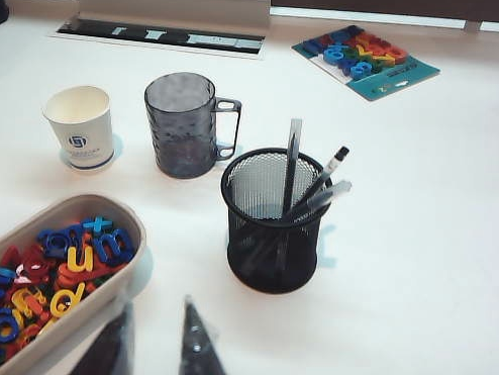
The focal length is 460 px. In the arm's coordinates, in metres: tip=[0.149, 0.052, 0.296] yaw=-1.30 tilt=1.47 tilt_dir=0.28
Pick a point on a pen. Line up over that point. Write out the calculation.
Pen: at (326, 176)
Going straight down, the gripper lands: below the picture
Error right in the picture ≈ 0.096 m
Error up in the picture ≈ 0.223 m
Picture right, in the arm's axes = (cos(yaw), sin(yaw)) = (cos(-1.30), sin(-1.30)) = (0.267, -0.964)
Picture up, in the arm's axes = (-sin(yaw), cos(yaw)) = (0.964, 0.267)
Move = error right * picture right + error up * picture up = 0.096 * (0.267, -0.964) + 0.223 * (0.964, 0.267) = (0.241, -0.033) m
Target = tip + move = (0.149, 0.052) + (0.241, -0.033) = (0.390, 0.019) m
Length of the move = sqrt(0.241^2 + (-0.033)^2) = 0.243 m
Lined up before moving (within 0.02 m)? 0.243 >= 0.02, so no
